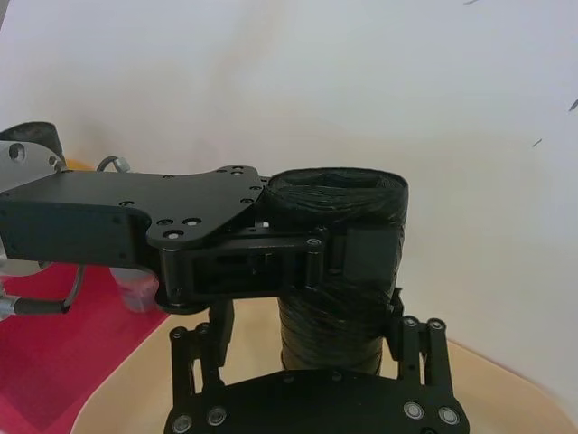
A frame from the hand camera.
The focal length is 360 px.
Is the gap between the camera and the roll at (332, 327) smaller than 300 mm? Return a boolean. True
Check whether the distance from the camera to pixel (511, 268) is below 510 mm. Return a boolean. True
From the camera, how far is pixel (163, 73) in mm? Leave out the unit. 368
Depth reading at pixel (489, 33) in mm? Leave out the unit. 203
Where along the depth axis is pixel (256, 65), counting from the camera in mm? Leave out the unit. 301
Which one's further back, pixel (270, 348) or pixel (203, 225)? pixel (270, 348)
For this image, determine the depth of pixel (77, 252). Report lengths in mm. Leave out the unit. 128
